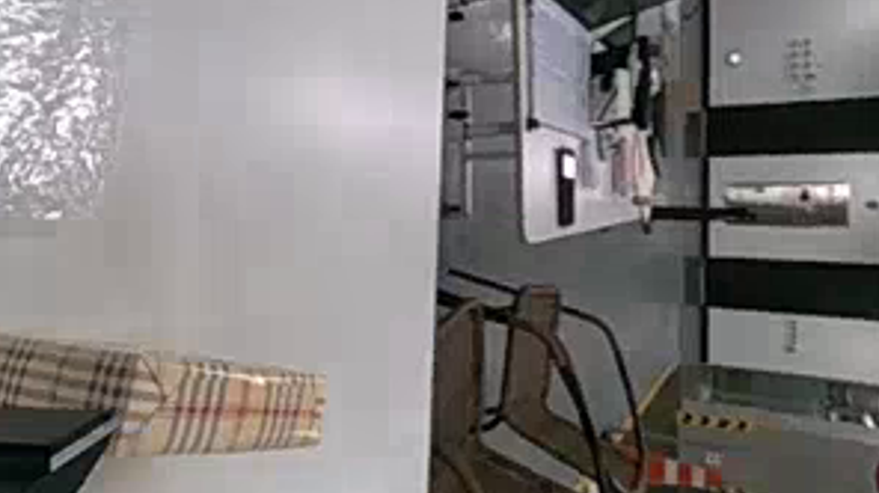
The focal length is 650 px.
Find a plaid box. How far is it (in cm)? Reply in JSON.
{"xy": [197, 405], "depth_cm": 21.6}
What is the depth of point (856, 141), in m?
8.233
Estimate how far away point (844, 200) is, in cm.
829.0
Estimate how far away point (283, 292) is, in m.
0.419
